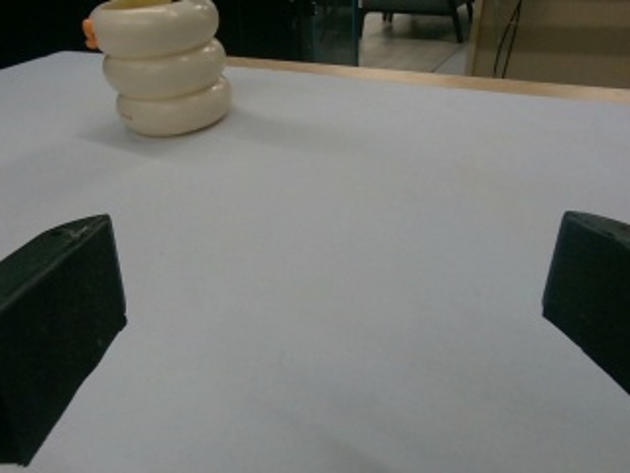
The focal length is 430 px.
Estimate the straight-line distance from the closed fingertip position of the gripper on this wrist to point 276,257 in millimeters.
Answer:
119

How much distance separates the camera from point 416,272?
0.211 meters

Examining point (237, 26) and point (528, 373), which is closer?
point (528, 373)

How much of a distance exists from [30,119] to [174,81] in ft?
0.659

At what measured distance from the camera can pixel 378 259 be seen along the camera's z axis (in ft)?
0.727

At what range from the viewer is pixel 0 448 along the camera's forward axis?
59 millimetres

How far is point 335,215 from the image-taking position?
0.840ft

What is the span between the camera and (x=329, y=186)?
0.284m

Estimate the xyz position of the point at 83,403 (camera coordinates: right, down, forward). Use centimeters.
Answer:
(-9.1, 6.5, 16.4)

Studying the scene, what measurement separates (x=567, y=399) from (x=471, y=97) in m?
0.302

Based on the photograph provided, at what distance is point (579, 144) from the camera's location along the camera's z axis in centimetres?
30.4

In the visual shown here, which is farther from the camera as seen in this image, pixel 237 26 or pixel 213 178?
pixel 237 26

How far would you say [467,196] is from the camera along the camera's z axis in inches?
10.30

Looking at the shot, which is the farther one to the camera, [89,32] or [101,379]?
[89,32]

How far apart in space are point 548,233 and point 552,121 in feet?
0.510

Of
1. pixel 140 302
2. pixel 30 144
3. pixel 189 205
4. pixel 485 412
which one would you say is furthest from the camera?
pixel 30 144

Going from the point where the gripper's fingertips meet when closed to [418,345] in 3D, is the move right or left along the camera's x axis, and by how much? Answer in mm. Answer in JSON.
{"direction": "right", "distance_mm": 37}

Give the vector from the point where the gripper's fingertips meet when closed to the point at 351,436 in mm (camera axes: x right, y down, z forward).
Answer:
(7, 63, 35)

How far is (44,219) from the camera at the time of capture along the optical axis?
0.897 feet

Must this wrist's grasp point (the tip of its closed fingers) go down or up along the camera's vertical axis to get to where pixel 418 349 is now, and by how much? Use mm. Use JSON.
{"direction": "down", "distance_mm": 39}

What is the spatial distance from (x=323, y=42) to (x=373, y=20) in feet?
8.275

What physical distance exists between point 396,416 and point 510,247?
0.377 feet

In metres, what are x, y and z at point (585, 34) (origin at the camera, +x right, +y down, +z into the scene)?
(0.796, -0.594, 1.271)

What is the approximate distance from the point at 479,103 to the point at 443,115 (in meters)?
0.041

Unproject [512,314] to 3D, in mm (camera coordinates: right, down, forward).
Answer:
(85, 33, 186)

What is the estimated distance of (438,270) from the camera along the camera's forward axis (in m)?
0.211

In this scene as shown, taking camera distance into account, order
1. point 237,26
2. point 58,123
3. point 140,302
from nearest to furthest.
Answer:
point 140,302
point 58,123
point 237,26
